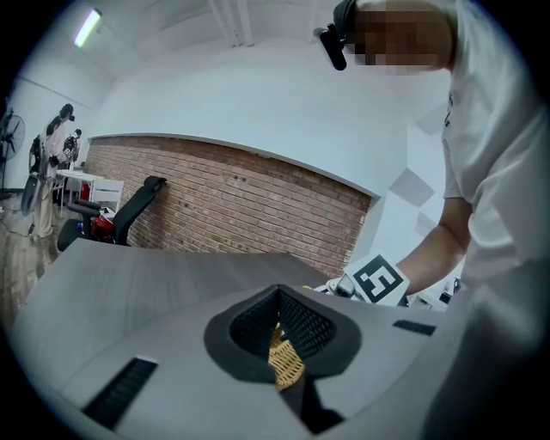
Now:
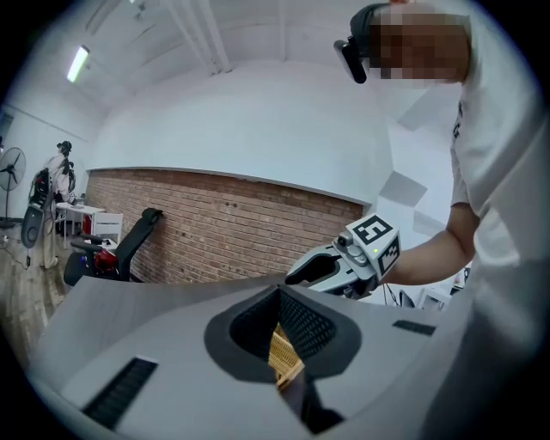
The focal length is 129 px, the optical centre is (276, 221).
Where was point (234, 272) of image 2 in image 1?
[235, 248]
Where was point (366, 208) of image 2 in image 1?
[374, 200]
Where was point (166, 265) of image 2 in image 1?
[165, 236]
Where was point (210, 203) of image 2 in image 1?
[218, 175]
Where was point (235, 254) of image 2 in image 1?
[239, 230]
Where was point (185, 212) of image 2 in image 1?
[190, 182]
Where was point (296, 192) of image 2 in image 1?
[308, 173]
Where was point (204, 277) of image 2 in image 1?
[203, 250]
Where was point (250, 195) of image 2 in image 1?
[261, 171]
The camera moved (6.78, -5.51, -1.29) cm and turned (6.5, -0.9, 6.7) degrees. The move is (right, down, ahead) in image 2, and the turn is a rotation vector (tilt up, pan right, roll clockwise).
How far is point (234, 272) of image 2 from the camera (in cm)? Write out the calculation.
Match in image 1: (235, 248)
Lens distortion: small
With the camera's turn undone = (235, 248) rotated by (-6.5, 0.9, -6.7) degrees = (240, 268)
Parallax in x = 240 - 234 = 6 px, too small to triangulate
Depth ≈ 100.5 cm
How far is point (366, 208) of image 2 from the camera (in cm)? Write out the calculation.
Match in image 1: (374, 200)
Lens distortion: too large to triangulate
Depth ≈ 91.6 cm
